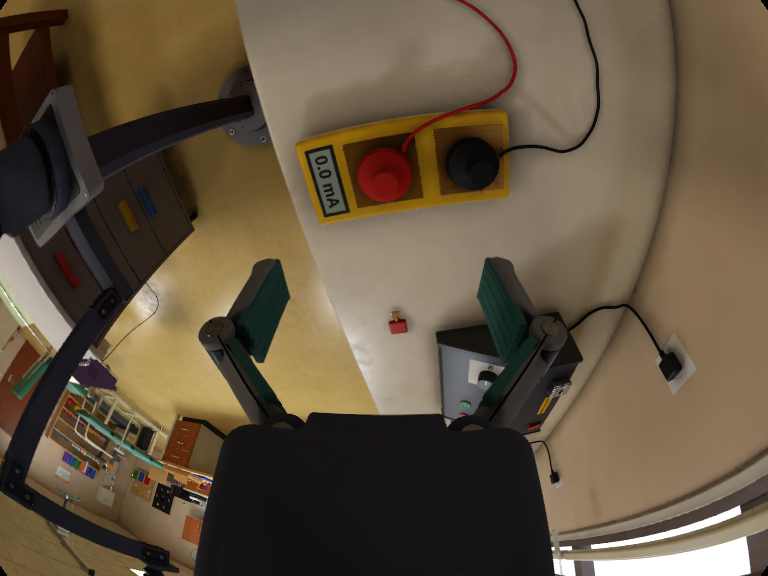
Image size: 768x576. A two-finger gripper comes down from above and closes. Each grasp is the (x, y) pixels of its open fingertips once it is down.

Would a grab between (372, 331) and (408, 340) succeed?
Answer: No

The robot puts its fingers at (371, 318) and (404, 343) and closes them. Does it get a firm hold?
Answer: No

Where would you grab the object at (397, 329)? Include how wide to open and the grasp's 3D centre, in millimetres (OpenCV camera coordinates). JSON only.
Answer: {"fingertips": [[379, 318], [416, 329]], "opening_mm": 65, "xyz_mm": [23, 58, 454]}

